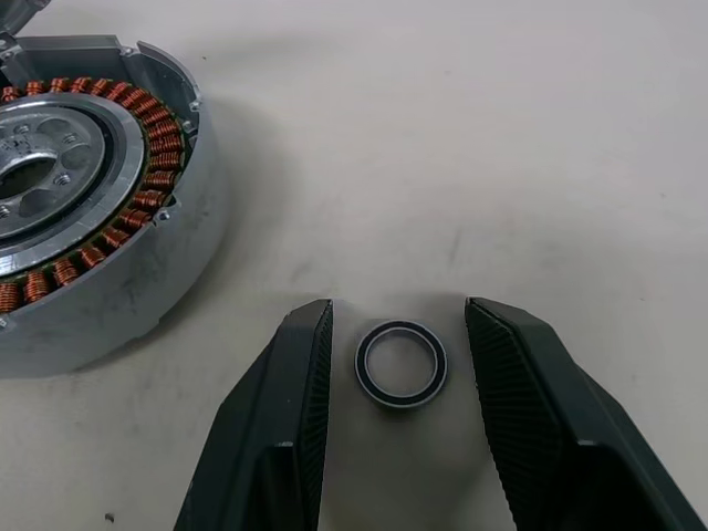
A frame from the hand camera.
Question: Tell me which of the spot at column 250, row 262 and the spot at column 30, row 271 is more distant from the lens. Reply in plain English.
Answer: The spot at column 250, row 262 is the farther one.

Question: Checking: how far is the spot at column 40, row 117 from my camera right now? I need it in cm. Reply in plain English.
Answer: Its depth is about 11cm.

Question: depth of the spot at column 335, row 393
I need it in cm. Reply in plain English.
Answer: Depth: 10cm.

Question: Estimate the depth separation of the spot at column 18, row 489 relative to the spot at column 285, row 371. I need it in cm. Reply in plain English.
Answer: I'd say 2cm.

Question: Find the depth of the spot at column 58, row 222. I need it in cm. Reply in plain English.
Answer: The camera is 10cm from the spot at column 58, row 222.

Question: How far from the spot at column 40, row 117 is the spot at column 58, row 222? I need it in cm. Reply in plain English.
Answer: They're about 4cm apart.

